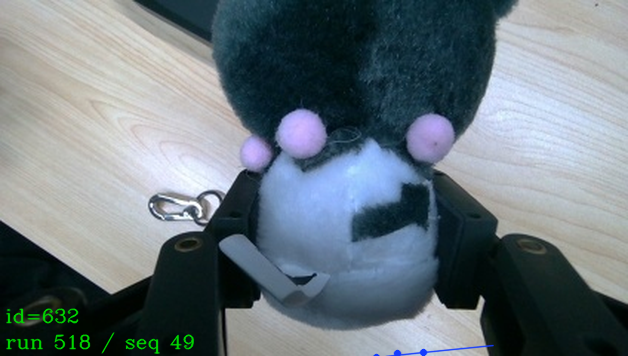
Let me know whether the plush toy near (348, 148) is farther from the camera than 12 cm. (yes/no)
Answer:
no
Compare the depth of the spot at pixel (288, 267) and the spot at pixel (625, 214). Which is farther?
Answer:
As for the spot at pixel (288, 267) and the spot at pixel (625, 214), the farther away is the spot at pixel (625, 214).
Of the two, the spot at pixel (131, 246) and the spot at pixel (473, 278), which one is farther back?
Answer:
Of the spot at pixel (131, 246) and the spot at pixel (473, 278), the camera is farther from the spot at pixel (131, 246).
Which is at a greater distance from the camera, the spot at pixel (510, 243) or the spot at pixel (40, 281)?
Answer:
Comparing how far the spot at pixel (510, 243) and the spot at pixel (40, 281) are from the camera, the farther is the spot at pixel (40, 281).
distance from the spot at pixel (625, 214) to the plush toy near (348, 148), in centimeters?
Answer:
From the spot at pixel (625, 214) to the plush toy near (348, 148) it is 27 cm.
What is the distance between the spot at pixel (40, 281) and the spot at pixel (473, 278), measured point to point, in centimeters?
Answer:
The spot at pixel (40, 281) and the spot at pixel (473, 278) are 37 cm apart.
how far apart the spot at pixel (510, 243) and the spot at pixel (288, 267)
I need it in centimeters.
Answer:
The spot at pixel (510, 243) and the spot at pixel (288, 267) are 5 cm apart.
